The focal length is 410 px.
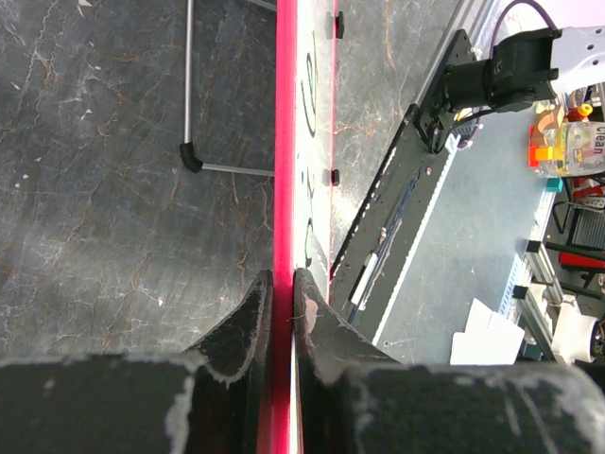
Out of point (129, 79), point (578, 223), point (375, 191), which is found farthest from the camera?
point (578, 223)

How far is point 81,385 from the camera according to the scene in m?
0.034

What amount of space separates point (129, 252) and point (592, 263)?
4481mm

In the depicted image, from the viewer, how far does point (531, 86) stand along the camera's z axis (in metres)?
0.493

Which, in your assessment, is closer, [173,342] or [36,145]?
[36,145]

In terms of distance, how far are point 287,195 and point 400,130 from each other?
459 millimetres

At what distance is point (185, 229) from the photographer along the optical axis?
0.334 metres

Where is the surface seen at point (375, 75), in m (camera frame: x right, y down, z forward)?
(0.088, -0.184, 0.498)

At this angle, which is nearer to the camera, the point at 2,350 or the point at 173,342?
the point at 2,350

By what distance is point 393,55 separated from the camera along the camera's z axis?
520 millimetres

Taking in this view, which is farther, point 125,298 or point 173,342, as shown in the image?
point 173,342

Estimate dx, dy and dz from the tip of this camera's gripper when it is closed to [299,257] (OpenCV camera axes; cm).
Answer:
(0.6, -0.9, -1.3)

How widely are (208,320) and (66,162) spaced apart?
0.170m

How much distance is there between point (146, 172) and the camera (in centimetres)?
30.8

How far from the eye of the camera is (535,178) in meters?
0.908

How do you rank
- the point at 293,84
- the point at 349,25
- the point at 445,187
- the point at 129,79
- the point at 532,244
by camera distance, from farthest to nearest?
the point at 532,244
the point at 445,187
the point at 349,25
the point at 129,79
the point at 293,84

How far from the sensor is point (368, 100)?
1.613 feet

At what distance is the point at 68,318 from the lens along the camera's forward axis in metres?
0.276

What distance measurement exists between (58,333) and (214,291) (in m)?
0.124

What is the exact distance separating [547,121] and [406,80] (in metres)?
0.508

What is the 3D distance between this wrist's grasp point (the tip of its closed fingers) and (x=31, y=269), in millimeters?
202

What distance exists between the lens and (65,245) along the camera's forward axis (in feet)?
0.892

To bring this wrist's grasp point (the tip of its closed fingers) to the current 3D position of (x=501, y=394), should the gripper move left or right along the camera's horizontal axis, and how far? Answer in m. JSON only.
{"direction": "right", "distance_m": 0.023}

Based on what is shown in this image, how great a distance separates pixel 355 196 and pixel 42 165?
1.067ft

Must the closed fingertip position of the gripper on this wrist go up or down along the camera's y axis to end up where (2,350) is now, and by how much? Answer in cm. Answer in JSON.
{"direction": "down", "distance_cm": 5.9}

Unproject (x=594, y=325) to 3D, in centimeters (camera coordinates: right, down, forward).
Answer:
(70.2, 23.8, 99.8)

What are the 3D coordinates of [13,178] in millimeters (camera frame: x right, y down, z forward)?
(-182, -31, 249)
